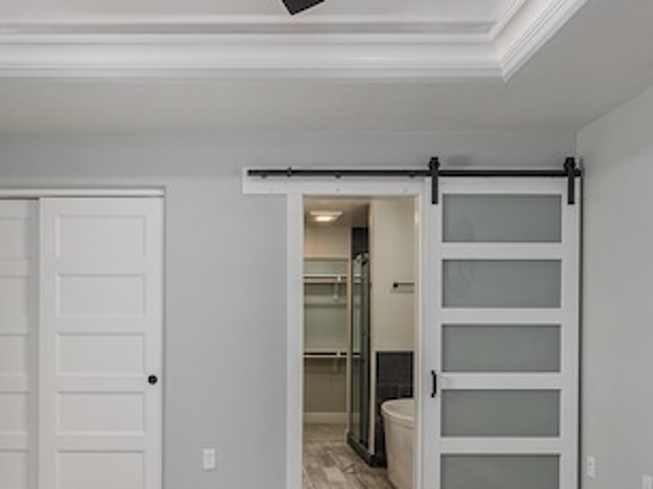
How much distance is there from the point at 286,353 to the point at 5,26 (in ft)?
7.39

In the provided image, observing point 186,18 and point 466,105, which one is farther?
point 466,105

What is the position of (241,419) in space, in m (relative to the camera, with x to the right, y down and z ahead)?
(-0.52, 1.07, 3.52)

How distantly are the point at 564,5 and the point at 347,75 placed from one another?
922mm

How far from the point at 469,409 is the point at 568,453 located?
639 mm

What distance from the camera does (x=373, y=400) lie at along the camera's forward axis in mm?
5459

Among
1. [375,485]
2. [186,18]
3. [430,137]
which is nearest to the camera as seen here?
[186,18]

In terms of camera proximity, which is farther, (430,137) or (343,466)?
(343,466)

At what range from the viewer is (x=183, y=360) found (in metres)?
3.52

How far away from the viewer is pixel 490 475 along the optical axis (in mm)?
3658

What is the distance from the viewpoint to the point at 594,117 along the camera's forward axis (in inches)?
148

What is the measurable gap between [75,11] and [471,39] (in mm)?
1808

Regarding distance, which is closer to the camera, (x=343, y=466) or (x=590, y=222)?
(x=590, y=222)

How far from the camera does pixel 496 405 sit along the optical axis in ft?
12.2

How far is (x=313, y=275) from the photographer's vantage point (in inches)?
285

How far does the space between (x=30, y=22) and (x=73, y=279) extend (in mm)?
1470

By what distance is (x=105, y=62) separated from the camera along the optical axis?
2833 millimetres

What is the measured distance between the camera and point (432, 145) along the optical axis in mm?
3854

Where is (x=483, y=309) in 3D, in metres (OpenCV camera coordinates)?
(0.92, 0.41, 3.76)

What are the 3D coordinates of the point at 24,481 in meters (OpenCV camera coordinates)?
(-1.85, 1.45, 3.34)

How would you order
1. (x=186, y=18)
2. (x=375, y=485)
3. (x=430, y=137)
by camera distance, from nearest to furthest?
(x=186, y=18)
(x=430, y=137)
(x=375, y=485)

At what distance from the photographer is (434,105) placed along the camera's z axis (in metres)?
3.41

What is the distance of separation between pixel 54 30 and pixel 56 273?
4.64 ft
